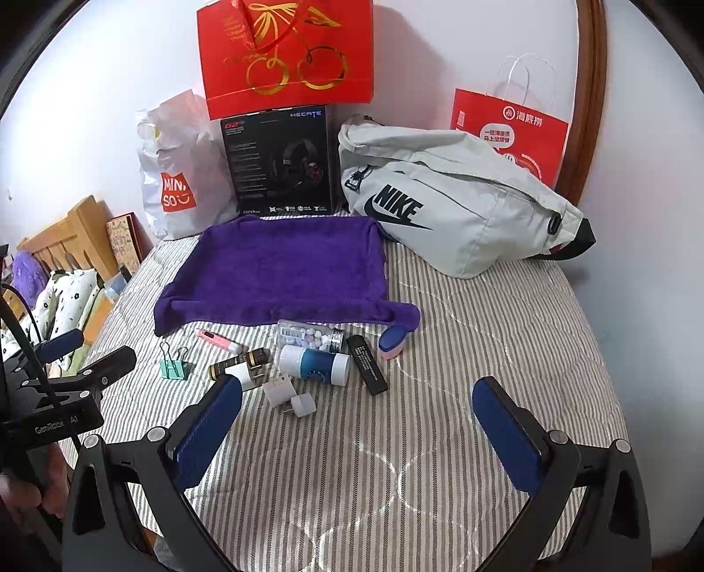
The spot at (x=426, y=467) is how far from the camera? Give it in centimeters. Somewhere near 23.0 cm.
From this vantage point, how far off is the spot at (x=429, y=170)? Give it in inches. Approximately 14.9 in.
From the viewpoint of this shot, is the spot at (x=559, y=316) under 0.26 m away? no
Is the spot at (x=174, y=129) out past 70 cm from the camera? no
